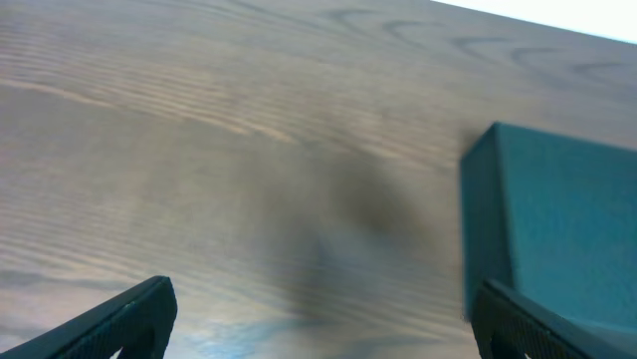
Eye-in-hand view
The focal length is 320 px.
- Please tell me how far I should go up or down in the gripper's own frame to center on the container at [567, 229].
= 82 mm down.
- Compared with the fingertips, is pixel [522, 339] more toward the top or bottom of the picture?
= Bottom.
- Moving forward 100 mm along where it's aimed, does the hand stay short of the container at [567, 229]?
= Yes.
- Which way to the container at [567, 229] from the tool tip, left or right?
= right
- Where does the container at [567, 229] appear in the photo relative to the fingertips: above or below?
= Above.
